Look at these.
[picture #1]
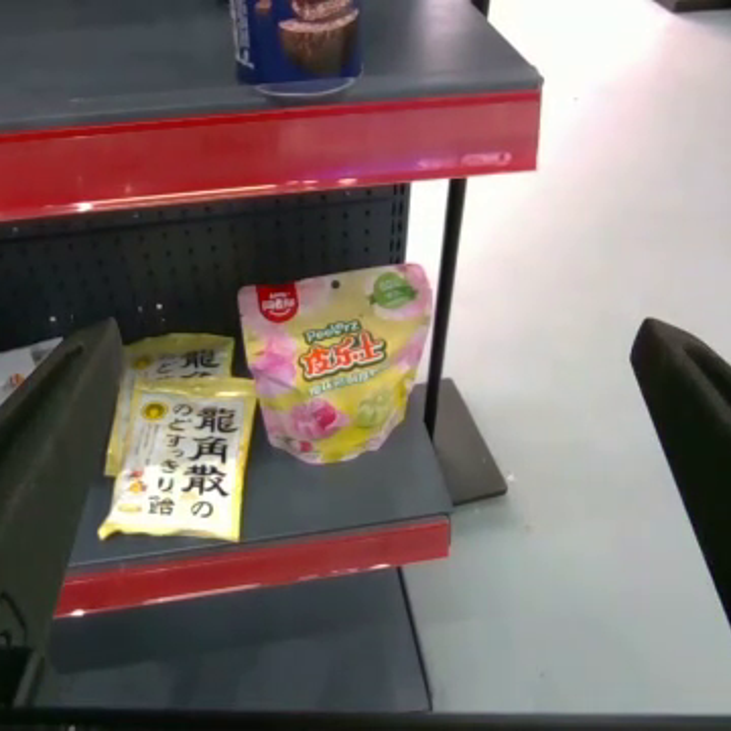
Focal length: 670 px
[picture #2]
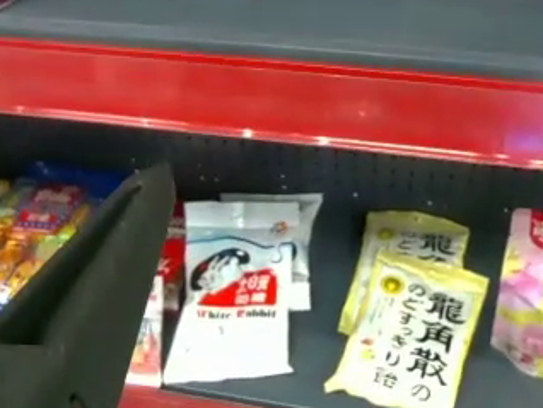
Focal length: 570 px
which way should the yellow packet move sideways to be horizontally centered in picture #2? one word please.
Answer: left
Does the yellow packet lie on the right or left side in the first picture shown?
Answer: left
